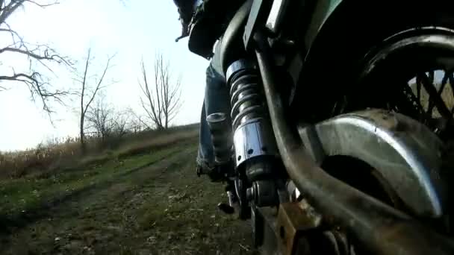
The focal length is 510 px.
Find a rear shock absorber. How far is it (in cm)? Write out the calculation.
Pixel: (252, 133)
Edge pixels: (240, 60), (264, 204)
Size in the image = √((264 - 240)² + (204 - 60)²) = 146 px
True size ≈ 28.2 cm
Depth = focal length · true size / size in the image = 510 · 28.2 / 146 = 98.5 cm
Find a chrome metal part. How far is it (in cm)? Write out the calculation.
Pixel: (387, 154)
Edge pixels: (302, 127), (445, 184)
Size in the image = √((445 - 302)² + (184 - 127)²) = 154 px
True size ≈ 20.3 cm
Depth = focal length · true size / size in the image = 510 · 20.3 / 154 = 67.2 cm
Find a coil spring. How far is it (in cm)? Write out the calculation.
Pixel: (246, 97)
Edge pixels: (244, 121), (246, 69)
Size in the image = √((246 - 244)² + (121 - 69)²) = 52 px
True size ≈ 10.9 cm
Depth = focal length · true size / size in the image = 510 · 10.9 / 52 = 106.9 cm
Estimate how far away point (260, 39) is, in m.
0.921
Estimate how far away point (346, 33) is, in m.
0.806
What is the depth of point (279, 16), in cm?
89.5
